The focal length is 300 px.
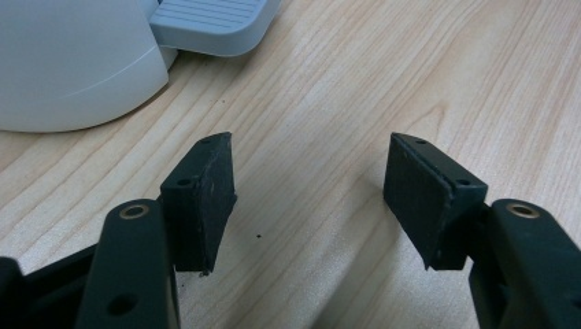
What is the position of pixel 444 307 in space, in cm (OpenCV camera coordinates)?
(4.8, 4.4, 9.2)

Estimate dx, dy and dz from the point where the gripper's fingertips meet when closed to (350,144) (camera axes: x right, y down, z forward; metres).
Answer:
(0.014, -0.010, 0.006)

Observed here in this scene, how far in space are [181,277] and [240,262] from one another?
0.019 metres

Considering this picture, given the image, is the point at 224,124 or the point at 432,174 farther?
the point at 224,124

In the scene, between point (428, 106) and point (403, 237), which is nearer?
point (403, 237)

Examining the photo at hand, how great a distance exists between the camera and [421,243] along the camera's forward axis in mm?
78

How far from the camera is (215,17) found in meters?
0.105

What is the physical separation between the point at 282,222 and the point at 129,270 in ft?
0.189

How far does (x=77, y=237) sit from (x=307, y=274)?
7.9 centimetres

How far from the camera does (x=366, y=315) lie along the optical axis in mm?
91

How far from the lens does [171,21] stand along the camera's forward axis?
104 mm

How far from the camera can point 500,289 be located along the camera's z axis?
0.061m

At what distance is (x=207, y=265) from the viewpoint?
76 mm

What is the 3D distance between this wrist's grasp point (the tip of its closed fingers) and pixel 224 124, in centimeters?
4.2

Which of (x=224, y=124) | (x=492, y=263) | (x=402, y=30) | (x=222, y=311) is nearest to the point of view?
(x=492, y=263)

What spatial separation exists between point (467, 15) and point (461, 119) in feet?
0.223

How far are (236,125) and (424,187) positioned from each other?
0.247ft

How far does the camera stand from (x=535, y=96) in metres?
0.129

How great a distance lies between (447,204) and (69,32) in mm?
111

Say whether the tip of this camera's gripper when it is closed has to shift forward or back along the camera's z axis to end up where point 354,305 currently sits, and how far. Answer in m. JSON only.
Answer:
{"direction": "back", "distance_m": 0.020}

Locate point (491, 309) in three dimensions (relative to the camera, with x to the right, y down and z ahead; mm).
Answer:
(42, 30, 62)

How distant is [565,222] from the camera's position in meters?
0.104

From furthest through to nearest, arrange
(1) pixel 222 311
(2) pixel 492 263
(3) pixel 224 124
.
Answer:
(3) pixel 224 124 > (1) pixel 222 311 > (2) pixel 492 263

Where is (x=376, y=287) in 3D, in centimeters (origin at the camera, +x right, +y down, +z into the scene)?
(2.7, 3.9, 9.4)

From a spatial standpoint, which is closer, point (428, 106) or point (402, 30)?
point (428, 106)

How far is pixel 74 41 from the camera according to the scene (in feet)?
0.286

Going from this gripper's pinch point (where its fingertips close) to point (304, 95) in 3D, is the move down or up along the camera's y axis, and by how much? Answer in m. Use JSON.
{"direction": "up", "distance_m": 0.032}
